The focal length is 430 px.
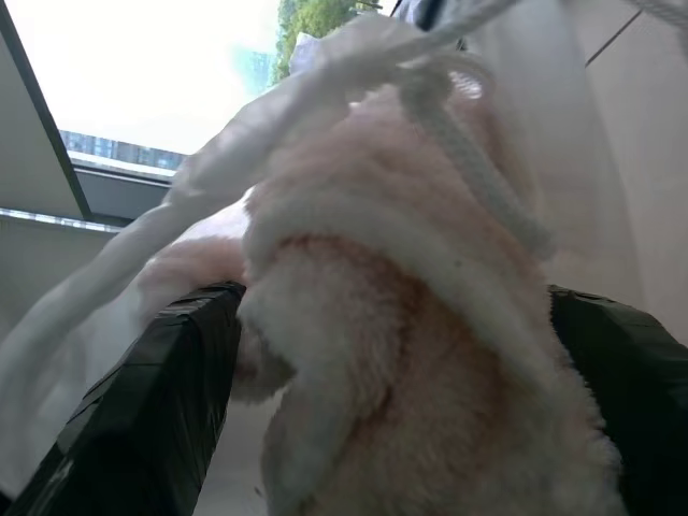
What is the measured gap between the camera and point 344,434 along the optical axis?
0.062 meters

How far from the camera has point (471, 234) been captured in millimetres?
66

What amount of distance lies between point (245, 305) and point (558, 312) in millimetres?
57

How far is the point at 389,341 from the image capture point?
0.062 metres

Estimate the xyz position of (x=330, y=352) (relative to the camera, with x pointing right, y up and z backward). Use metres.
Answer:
(-0.001, -0.013, -0.062)

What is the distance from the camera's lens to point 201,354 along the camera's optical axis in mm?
70

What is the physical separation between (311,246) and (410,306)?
0.018 metres

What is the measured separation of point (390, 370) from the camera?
0.062 meters

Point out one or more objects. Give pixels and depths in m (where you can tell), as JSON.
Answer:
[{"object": "towel", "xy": [366, 355], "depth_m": 0.062}, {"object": "cord", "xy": [472, 171]}]

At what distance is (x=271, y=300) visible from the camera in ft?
0.218

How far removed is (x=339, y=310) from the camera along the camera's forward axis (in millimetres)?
62

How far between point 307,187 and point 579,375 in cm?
5.5

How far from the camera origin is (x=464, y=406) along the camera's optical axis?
6.0 centimetres

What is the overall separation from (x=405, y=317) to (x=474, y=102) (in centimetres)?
4.7

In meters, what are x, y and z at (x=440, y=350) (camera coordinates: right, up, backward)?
(0.015, -0.013, -0.062)
